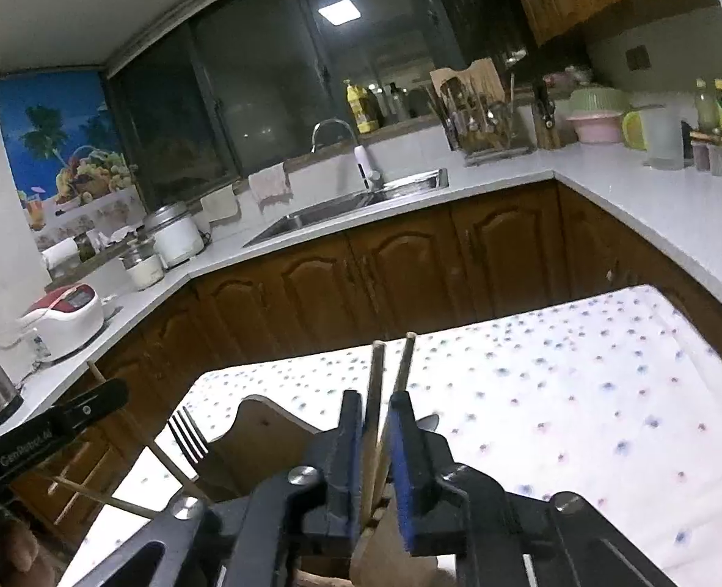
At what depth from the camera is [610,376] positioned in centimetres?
32.7

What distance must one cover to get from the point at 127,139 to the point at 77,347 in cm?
159.3

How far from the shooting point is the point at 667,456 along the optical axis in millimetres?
215

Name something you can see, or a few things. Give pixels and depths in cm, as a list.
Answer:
- fork [189,433]: 22.3 cm

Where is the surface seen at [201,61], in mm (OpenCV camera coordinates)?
(-914, -1331, 1720)

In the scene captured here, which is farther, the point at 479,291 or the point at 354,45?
the point at 354,45

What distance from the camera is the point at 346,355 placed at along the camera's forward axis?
1.839 ft

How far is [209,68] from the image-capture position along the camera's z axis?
173.5cm

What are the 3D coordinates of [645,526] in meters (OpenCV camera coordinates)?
(0.210, 0.171, 0.176)

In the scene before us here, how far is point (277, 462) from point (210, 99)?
7.063ft

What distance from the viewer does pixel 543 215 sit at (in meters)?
1.077

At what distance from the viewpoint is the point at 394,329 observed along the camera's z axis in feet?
4.463

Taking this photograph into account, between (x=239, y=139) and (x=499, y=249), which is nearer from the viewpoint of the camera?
(x=499, y=249)

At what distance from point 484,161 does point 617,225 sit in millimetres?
877

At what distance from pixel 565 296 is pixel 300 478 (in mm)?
1312

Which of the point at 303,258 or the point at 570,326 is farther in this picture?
the point at 303,258

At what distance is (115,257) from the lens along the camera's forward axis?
5.344 ft

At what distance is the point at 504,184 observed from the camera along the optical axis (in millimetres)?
1069
